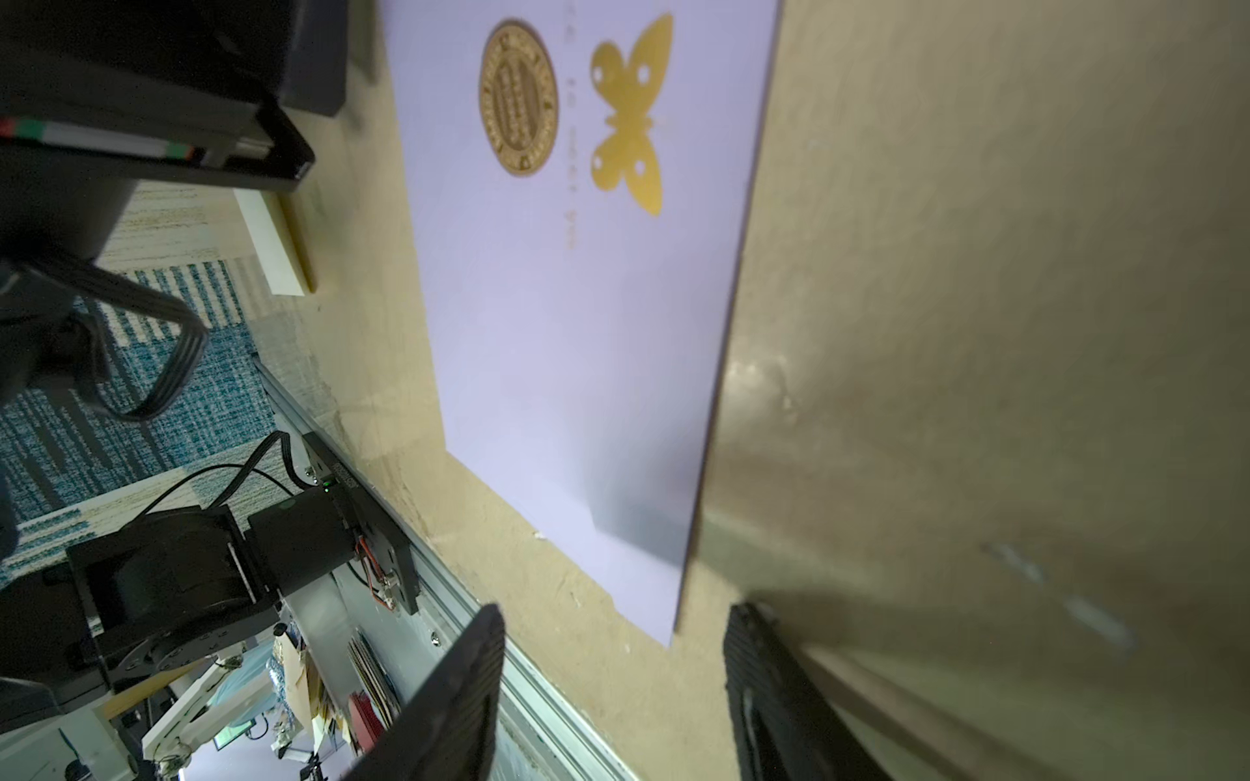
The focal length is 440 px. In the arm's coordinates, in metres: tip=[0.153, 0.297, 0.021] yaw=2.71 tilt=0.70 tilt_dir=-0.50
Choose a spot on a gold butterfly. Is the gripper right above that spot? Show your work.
Gold butterfly: at (627, 85)
Spot straight below the gripper: (668, 583)
Error right in the image ≈ -0.011 m
Error up in the image ≈ 0.097 m
Image right, in the arm's axes = (cos(yaw), sin(yaw)) = (cos(2.71), sin(2.71)) = (-0.908, 0.418)
Image up, in the arm's axes = (-sin(yaw), cos(yaw)) = (-0.418, -0.908)
Move = error right × image right + error up × image up = -0.011 × (-0.908, 0.418) + 0.097 × (-0.418, -0.908) = (-0.031, -0.093) m
Target = tip + move = (0.153, 0.297) + (-0.031, -0.093) = (0.122, 0.204) m
Distance to move = √((-0.031)² + (-0.093)²) = 0.098 m
Lined up (within 0.02 m)? 0.098 ≥ 0.02, so no
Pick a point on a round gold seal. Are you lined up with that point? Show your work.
Round gold seal: at (518, 79)
Spot straight below the gripper: (668, 583)
Error right in the image ≈ -0.040 m
Error up in the image ≈ 0.102 m
Image right, in the arm's axes = (cos(yaw), sin(yaw)) = (cos(2.71), sin(2.71)) = (-0.908, 0.418)
Image up, in the arm's axes = (-sin(yaw), cos(yaw)) = (-0.418, -0.908)
Move = error right × image right + error up × image up = -0.040 × (-0.908, 0.418) + 0.102 × (-0.418, -0.908) = (-0.006, -0.109) m
Target = tip + move = (0.153, 0.297) + (-0.006, -0.109) = (0.147, 0.188) m
Distance to move = √((-0.006)² + (-0.109)²) = 0.109 m
Lined up (within 0.02 m)? 0.109 ≥ 0.02, so no
